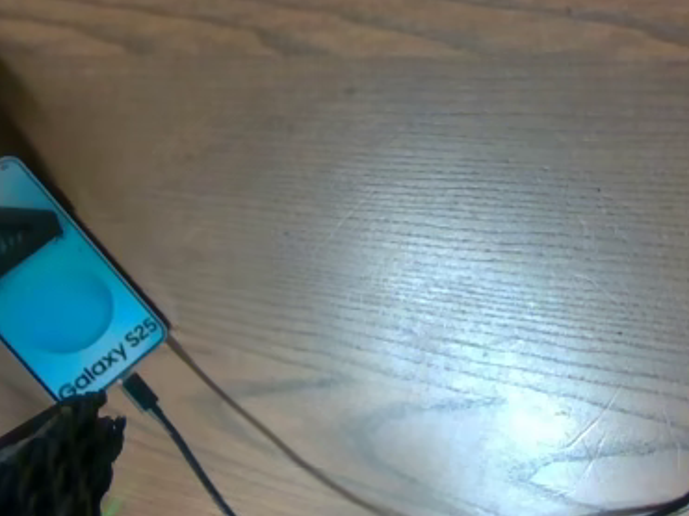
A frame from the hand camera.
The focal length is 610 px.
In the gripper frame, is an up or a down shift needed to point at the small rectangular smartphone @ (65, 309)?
The gripper should go down.
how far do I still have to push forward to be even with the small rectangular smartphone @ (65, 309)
21.5 cm in the pointing direction.
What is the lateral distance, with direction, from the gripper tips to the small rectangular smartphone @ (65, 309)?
It's 18.4 cm left.
